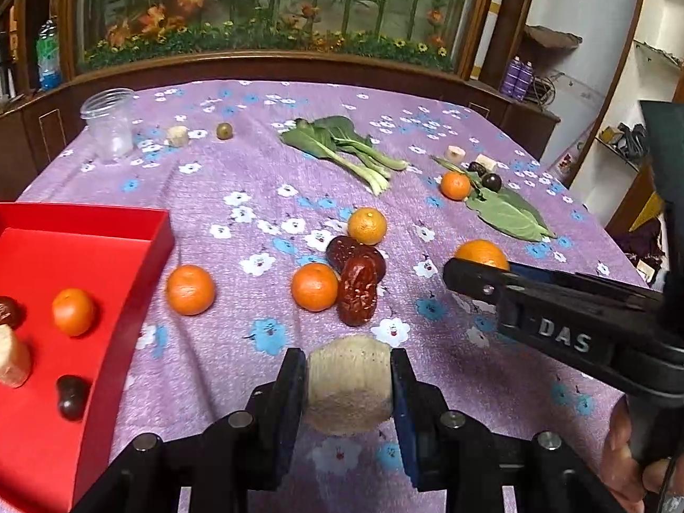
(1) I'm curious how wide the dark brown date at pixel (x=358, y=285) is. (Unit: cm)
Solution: About 2.5 centimeters
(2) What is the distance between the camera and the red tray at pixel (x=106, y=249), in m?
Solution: About 0.220 meters
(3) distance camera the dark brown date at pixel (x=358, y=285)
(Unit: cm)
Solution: About 20.6 centimeters
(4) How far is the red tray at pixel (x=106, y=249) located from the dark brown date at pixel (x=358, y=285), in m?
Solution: About 0.214 meters
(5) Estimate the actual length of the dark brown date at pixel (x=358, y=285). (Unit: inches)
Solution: About 1.8 inches
